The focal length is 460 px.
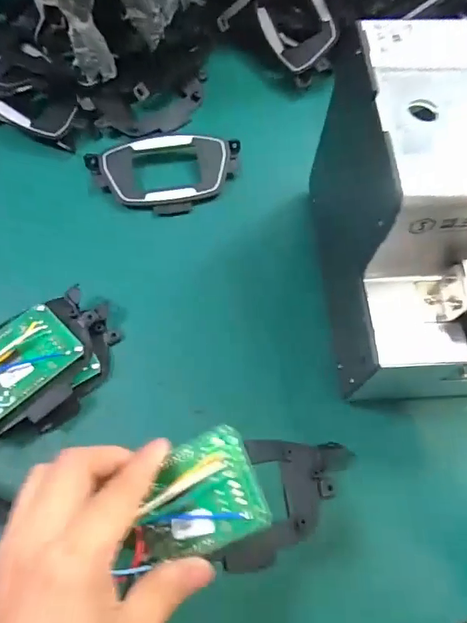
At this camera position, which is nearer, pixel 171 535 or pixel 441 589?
pixel 171 535

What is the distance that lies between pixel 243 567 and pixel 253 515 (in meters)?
0.072

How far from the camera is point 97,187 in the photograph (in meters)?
0.375

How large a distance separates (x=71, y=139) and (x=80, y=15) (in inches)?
3.58

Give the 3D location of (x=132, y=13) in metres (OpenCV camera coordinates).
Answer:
(-0.075, -0.222, 0.347)

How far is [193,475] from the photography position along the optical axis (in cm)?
22.6

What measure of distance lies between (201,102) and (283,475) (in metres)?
0.326

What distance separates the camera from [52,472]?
213 mm

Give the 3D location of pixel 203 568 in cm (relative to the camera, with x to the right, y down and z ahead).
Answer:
(-1.4, 11.9, 21.6)

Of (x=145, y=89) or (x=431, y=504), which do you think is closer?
(x=431, y=504)

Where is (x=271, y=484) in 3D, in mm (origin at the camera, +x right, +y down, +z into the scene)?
(23, 107, 288)

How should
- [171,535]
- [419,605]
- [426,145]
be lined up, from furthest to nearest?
1. [419,605]
2. [426,145]
3. [171,535]

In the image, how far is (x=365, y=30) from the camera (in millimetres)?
244

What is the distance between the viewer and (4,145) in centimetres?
39.2

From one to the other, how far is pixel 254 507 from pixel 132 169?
279 millimetres

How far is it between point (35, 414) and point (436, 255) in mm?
255

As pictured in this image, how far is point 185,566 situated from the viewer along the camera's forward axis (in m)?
0.212

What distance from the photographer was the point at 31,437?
291 mm

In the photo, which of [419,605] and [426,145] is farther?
[419,605]

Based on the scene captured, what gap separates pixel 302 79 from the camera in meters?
0.417

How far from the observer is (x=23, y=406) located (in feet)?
0.939

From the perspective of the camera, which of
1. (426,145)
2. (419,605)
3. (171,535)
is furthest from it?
(419,605)

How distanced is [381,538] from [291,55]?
0.401 meters
